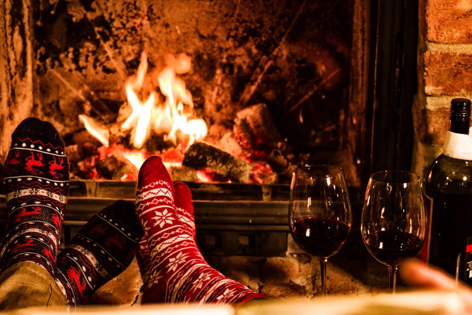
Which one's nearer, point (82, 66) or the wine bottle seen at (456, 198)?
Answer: The wine bottle seen at (456, 198).
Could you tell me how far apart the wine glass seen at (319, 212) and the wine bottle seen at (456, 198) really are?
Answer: 0.22 m
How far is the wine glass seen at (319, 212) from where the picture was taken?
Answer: The wine glass seen at (319, 212) sits about 1.52 m away.
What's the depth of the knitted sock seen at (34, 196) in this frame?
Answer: The depth is 1.79 m.
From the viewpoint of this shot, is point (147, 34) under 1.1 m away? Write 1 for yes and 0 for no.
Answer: 0
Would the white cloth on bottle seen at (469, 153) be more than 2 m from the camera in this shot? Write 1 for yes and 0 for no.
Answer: 0
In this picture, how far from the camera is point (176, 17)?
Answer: The depth is 1.93 m.
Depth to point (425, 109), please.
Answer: I'd estimate 1.70 m.
